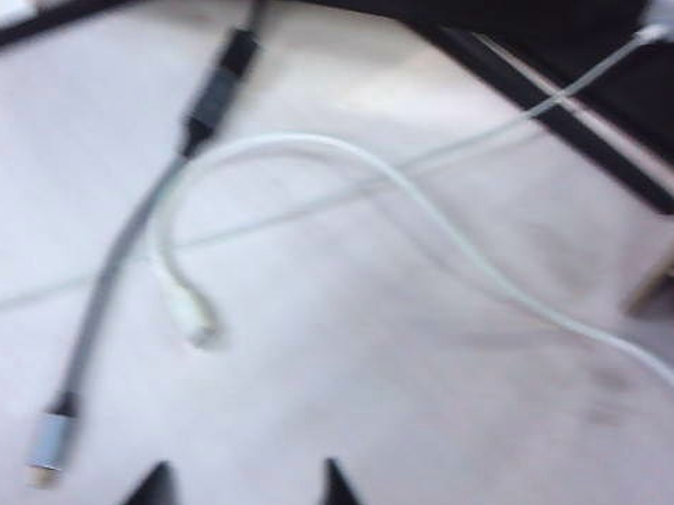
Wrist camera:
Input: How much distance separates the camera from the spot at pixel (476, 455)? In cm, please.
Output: 26.6cm
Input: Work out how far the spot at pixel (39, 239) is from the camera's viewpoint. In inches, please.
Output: 12.4in
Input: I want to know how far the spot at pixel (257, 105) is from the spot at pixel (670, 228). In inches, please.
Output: 9.2in
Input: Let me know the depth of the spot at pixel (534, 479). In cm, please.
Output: 26.3cm
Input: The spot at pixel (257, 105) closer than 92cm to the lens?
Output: yes
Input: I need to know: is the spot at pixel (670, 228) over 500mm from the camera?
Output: no
